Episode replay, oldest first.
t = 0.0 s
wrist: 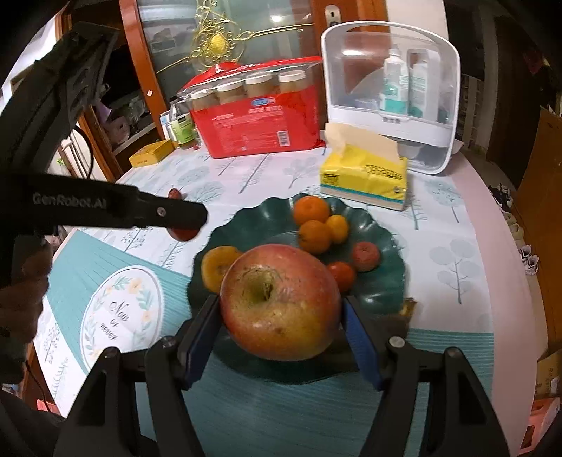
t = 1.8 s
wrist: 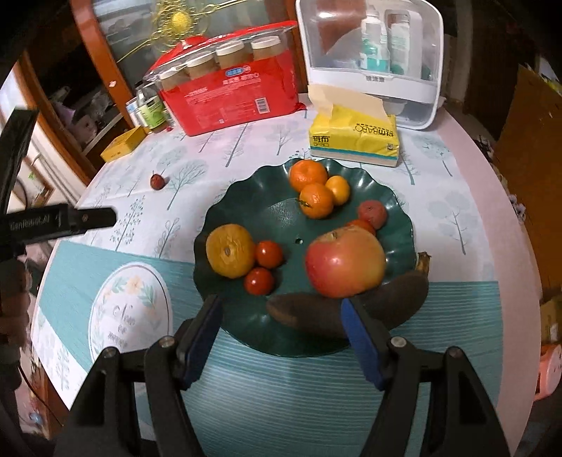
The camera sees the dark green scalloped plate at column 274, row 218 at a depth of 262 mm.
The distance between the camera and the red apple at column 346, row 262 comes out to 155 mm.
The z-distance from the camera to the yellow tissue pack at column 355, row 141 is 267 mm.
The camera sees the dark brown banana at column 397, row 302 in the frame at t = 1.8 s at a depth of 142 mm.
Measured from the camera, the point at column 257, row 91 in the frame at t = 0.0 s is 359 mm away.
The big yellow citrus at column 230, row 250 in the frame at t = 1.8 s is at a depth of 199 mm.
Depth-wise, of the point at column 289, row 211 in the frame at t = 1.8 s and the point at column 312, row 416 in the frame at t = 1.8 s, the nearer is the point at column 312, row 416 in the frame at t = 1.8 s.
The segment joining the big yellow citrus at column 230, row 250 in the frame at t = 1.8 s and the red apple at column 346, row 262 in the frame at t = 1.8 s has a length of 106 mm.
